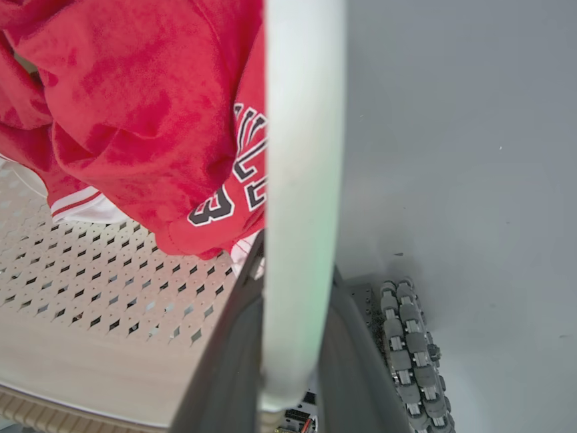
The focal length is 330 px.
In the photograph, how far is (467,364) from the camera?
51.2 centimetres

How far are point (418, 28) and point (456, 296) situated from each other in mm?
361

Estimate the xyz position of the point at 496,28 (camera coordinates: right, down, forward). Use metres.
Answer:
(0.236, -0.214, 0.371)

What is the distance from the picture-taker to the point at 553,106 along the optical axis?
0.375 metres

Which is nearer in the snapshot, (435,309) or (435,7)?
(435,7)

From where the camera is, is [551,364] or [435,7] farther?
[551,364]

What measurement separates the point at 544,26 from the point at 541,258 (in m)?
0.279

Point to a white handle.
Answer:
[301,113]

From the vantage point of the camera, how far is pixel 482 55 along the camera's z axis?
379 mm

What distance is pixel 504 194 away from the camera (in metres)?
0.414

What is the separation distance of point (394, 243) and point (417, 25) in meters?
0.279

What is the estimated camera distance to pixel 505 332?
1.562 feet

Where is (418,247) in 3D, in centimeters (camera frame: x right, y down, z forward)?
(18.3, 4.4, 46.7)

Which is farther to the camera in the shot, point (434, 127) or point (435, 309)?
point (435, 309)

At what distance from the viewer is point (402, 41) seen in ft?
1.295

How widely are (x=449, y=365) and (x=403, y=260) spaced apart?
0.654 ft

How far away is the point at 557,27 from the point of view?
0.355 metres

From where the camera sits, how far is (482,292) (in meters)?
0.464
